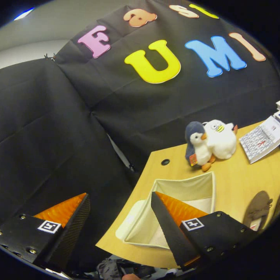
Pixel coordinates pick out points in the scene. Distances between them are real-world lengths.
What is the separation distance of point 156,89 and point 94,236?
3.908 feet

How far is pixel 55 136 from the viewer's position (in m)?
0.632

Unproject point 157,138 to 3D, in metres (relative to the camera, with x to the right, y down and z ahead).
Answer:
(0.128, -0.012, 0.929)

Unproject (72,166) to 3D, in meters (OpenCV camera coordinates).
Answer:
(-0.403, 0.186, 0.672)

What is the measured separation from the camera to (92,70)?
2.509 ft

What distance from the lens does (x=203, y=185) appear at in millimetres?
319

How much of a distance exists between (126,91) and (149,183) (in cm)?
67.2

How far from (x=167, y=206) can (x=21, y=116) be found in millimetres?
792

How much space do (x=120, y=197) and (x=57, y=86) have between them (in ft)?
3.571

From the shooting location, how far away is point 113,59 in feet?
2.262

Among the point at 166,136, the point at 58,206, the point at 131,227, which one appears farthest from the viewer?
the point at 166,136

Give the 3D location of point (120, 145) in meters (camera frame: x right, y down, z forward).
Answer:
(-0.160, 0.050, 1.060)

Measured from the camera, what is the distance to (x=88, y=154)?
802mm

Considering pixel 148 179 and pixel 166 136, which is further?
pixel 166 136

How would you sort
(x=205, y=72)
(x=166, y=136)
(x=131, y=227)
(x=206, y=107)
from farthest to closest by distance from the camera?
(x=166, y=136) > (x=206, y=107) > (x=205, y=72) > (x=131, y=227)

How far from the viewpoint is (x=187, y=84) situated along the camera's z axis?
67.0 centimetres

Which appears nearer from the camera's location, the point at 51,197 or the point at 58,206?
the point at 58,206

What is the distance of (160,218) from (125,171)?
0.959 meters

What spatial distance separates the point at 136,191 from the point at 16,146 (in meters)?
0.705

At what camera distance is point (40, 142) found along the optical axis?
543 millimetres

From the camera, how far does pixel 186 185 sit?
1.113 ft

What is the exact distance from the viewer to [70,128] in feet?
2.412

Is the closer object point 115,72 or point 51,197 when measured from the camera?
point 51,197
